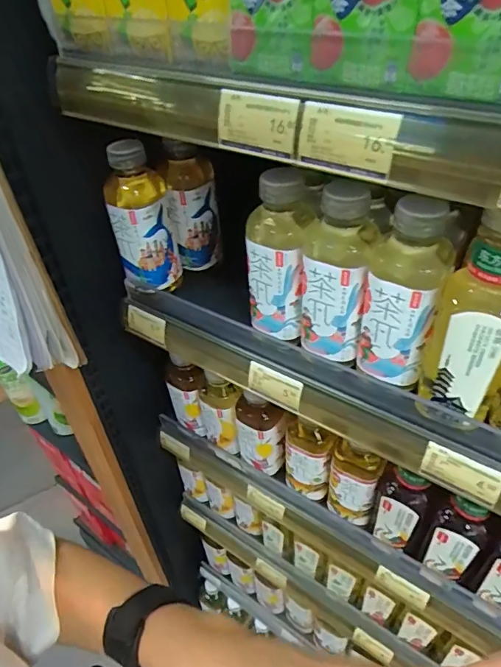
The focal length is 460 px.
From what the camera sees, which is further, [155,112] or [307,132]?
[155,112]

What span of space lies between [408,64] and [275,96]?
8.6 cm

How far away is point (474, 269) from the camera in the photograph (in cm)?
33.3

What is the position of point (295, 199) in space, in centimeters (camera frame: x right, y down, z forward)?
(4.1, -12.2, 41.6)

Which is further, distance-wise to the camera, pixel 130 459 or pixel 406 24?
pixel 130 459

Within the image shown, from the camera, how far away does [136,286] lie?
1.919 feet

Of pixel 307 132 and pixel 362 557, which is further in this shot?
pixel 362 557

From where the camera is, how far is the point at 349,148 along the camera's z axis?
0.965 ft

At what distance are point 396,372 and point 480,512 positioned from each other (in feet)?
0.59

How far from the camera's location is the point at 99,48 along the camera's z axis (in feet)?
1.35

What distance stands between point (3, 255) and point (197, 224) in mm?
224

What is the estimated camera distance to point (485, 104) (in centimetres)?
25.6

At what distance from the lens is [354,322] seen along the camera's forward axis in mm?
433

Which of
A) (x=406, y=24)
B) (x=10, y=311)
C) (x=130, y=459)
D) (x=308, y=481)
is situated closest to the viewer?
(x=406, y=24)

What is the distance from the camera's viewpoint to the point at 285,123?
316mm

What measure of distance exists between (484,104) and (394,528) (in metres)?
0.47

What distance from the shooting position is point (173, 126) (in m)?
0.38

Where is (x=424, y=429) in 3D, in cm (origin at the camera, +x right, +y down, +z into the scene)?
(16.0, 8.9, 42.2)

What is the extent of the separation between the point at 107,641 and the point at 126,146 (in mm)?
452

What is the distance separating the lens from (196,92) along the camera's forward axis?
1.159 ft

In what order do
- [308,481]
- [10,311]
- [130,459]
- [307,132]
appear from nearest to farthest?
[307,132], [10,311], [308,481], [130,459]

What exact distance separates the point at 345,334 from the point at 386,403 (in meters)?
0.07

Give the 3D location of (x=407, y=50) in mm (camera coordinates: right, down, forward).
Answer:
(90, -163, 264)
